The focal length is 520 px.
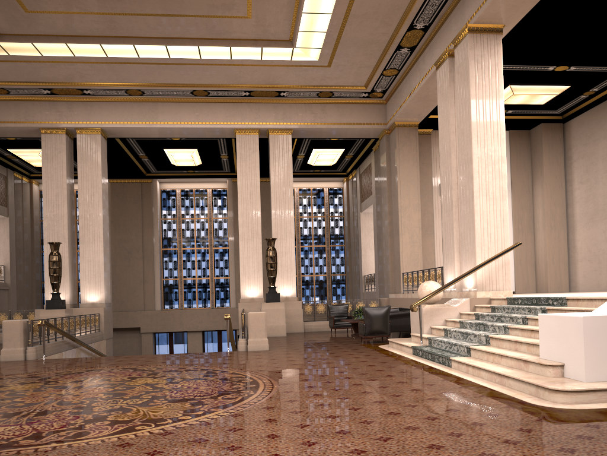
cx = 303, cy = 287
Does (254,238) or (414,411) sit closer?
(414,411)

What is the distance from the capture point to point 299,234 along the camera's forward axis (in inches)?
936

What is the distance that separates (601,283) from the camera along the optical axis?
49.6ft

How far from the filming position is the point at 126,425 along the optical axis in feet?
15.4

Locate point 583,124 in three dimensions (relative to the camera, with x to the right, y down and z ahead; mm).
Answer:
(8443, -4925, 15743)

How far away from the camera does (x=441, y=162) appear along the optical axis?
1188 centimetres

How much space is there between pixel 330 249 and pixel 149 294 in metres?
8.23

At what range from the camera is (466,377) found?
21.8 feet

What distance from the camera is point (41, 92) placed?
15.1 metres

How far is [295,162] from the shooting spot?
21.1 meters

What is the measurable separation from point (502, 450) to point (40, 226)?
23.2m

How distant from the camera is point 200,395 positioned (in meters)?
6.07

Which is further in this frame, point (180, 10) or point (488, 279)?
point (180, 10)

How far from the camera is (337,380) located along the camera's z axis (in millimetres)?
6736

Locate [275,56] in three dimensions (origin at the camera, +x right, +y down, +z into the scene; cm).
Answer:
(-71, -597, 1351)

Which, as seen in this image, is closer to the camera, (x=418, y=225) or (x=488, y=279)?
(x=488, y=279)

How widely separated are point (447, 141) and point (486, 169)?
62.7 inches

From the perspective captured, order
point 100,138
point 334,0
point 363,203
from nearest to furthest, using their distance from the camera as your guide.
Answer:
1. point 334,0
2. point 100,138
3. point 363,203

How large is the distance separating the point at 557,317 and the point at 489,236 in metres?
4.85

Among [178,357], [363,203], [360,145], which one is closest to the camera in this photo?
[178,357]

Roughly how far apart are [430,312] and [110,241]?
16444 mm

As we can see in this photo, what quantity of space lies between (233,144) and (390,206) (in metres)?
5.96

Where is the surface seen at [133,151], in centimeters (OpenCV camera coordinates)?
(-613, -492, 1887)
